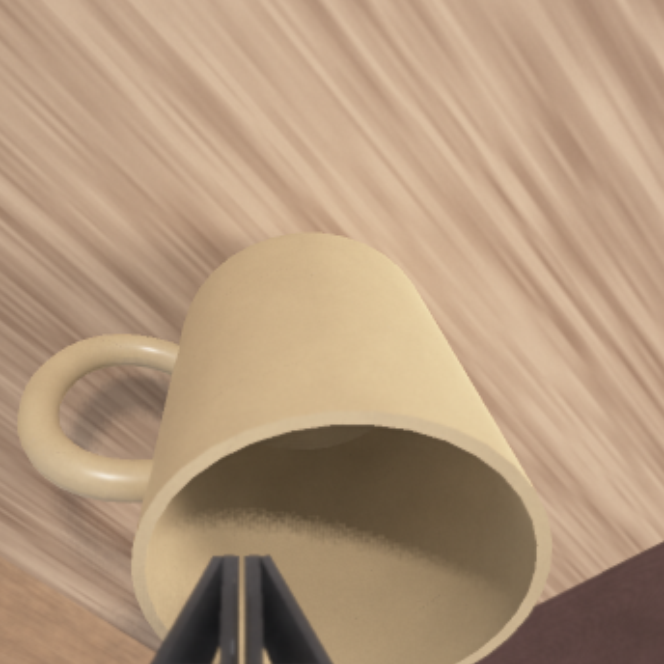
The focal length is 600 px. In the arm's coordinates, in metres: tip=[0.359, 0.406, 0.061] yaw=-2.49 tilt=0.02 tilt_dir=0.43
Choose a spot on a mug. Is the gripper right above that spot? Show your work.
Mug: pixel (329, 500)
Going straight down, the gripper lands at: (248, 284)
Gap right in the picture ≈ 0.028 m
Gap up in the picture ≈ -0.068 m
Picture right, in the arm's axes = (cos(yaw), sin(yaw)) = (cos(-2.49), sin(-2.49)) = (-0.795, -0.606)
Picture up, in the arm's axes = (-sin(yaw), cos(yaw)) = (0.606, -0.795)
Move = gap right · picture right + gap up · picture up = 0.028 · (-0.795, -0.606) + (-0.068) · (0.606, -0.795) = (-0.063, 0.037) m
New position = tip + move = (0.359, 0.406) + (-0.063, 0.037) = (0.296, 0.443) m
Distance to move = √((-0.063)² + 0.037²) = 0.073 m
Lined up (within 0.02 m)? 0.073 ≥ 0.02, so no
